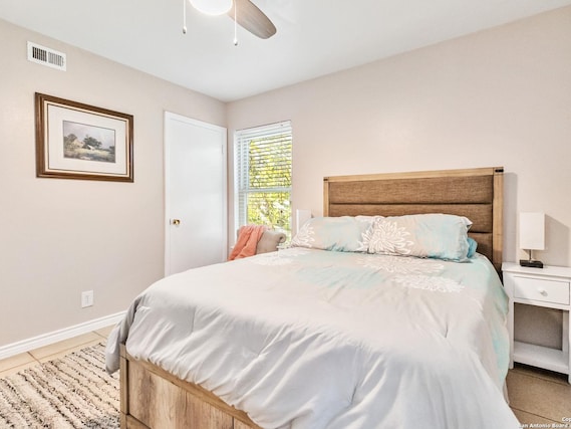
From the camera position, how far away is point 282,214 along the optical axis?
146 inches

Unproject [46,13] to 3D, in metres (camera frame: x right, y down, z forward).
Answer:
(-1.69, -1.42, 2.15)

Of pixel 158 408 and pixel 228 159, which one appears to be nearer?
pixel 158 408

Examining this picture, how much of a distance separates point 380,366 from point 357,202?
7.36 ft

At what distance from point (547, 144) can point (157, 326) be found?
278 centimetres

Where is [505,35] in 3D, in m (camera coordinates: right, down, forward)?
(1.67, -1.36, 2.34)

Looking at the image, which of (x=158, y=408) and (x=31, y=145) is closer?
(x=158, y=408)

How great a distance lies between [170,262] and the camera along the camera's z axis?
340 centimetres

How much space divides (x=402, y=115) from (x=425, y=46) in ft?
1.90

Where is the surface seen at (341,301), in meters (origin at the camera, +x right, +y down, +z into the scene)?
(0.22, 0.34, 1.20)

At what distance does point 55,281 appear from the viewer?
2.52 metres

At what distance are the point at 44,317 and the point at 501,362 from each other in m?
3.06

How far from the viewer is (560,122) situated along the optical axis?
7.10 ft

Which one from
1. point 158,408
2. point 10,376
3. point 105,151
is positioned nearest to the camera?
point 158,408

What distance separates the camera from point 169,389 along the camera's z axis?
1293 millimetres

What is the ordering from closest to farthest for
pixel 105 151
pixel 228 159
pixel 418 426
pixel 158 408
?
pixel 418 426, pixel 158 408, pixel 105 151, pixel 228 159

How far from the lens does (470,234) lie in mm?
2441

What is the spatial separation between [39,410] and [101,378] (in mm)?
347

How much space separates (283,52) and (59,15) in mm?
1683

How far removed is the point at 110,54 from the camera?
2734 millimetres

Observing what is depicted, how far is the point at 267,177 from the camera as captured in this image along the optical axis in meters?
3.82

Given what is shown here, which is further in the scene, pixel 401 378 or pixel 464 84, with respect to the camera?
pixel 464 84

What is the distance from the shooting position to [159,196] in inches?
129
